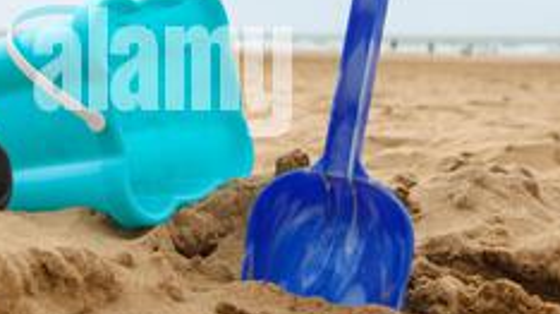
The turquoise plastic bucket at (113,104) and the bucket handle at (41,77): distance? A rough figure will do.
approx 6 cm
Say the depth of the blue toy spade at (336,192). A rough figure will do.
100 cm or so.
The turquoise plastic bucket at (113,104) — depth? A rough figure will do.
110 cm.
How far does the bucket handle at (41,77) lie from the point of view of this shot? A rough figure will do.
Roughly 107 cm from the viewpoint.
